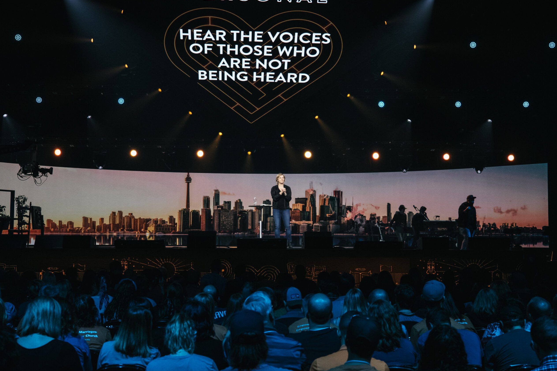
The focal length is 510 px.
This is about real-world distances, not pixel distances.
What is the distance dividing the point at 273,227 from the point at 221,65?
688 centimetres

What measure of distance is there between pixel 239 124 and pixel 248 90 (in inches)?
31.9

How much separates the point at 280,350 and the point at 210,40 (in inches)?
358

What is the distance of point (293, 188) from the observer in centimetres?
1677

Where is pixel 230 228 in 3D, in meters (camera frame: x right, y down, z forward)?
(-1.56, 1.42, 16.52)

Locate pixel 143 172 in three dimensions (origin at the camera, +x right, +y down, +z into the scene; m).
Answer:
(-4.46, -0.42, 16.75)

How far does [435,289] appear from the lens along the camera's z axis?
4246 millimetres

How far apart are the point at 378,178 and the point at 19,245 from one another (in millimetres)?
10942

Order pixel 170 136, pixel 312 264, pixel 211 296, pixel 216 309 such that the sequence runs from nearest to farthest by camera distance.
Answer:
pixel 211 296
pixel 216 309
pixel 312 264
pixel 170 136

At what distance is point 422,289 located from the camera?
14.8ft

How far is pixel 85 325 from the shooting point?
144 inches

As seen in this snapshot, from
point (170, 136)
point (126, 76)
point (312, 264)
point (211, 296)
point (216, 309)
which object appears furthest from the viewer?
point (170, 136)

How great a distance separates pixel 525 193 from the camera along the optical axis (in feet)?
51.4

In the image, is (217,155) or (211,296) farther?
(217,155)

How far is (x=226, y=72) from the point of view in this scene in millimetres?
11218

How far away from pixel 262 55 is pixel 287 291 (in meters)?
7.30

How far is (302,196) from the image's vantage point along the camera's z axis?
1673 centimetres

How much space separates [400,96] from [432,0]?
2872mm

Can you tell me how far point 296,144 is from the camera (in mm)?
15515

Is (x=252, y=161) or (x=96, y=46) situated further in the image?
(x=252, y=161)

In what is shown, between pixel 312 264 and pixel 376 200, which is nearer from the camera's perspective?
pixel 312 264

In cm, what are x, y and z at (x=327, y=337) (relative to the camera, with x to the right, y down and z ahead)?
(33, 102, 341)

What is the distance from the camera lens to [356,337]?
244 cm
